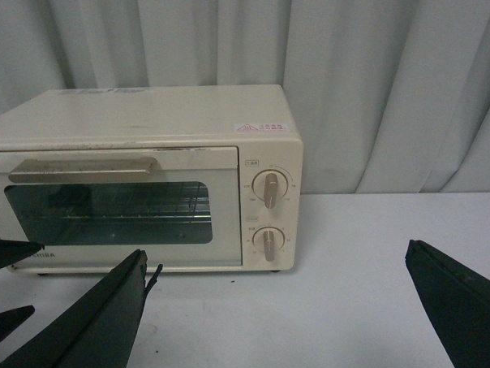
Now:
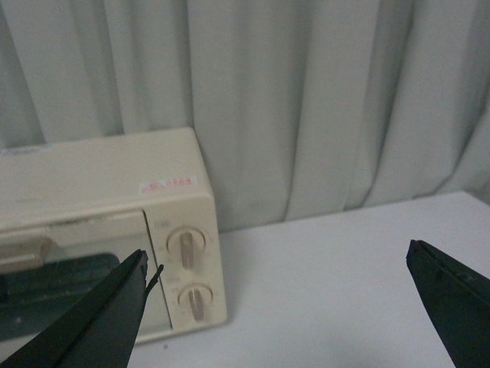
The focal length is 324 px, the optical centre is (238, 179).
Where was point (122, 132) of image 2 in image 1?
[216, 84]
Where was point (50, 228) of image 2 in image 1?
[158, 151]
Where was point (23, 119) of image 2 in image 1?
[132, 62]
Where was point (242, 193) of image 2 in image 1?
[319, 158]
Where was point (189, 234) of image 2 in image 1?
[275, 175]
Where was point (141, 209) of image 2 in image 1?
[236, 146]
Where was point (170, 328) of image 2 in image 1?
[240, 264]
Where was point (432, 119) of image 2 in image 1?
out of view
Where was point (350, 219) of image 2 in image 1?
[426, 201]
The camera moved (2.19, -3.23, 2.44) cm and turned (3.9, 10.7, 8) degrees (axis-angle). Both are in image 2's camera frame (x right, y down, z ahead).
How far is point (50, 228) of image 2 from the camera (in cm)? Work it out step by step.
In image 1: (158, 151)
Lens distortion: small
With the camera's turn undone = (158, 151) rotated by (-3.9, -10.7, -8) degrees = (88, 189)
Shift in y = 189 - 228 = -39 px
Pixels from centre = 189 - 179 = 10 px
Depth = (focal length * move down - pixels from centre * move ahead) / shift = (324 * (-3.23) - 10 * 2.44) / (-39) = (-1046.52 - 24.4) / (-39) = -1070.92 / (-39) = 27.5 cm
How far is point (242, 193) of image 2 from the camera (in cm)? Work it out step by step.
In image 1: (319, 158)
Lens distortion: small
With the camera's turn undone = (319, 158) rotated by (-3.9, -10.7, -8) degrees = (255, 174)
Shift in y = 174 - 193 = -19 px
Pixels from centre = 174 - 179 = -5 px
Depth = (focal length * move down - pixels from centre * move ahead) / shift = (324 * (-3.23) - (-5) * 2.44) / (-19) = (-1046.52 - (-12.2)) / (-19) = -1034.32 / (-19) = 54.4 cm
